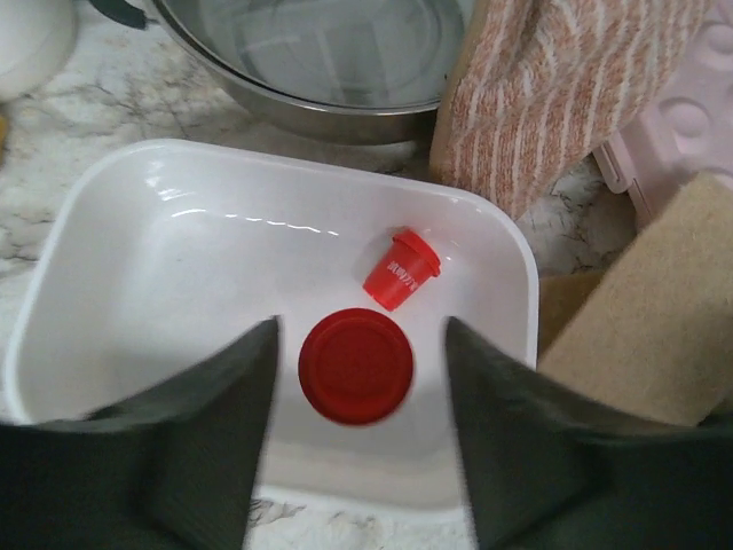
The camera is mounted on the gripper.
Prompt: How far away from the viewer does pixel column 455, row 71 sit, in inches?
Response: 8.9 in

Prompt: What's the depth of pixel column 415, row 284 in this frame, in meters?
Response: 0.265 m

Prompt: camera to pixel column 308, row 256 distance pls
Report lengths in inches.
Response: 11.3 in

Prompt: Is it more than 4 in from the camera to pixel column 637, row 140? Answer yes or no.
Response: Yes

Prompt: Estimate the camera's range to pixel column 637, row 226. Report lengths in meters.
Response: 0.296 m

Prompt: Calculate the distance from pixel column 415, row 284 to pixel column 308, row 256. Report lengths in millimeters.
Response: 72 mm

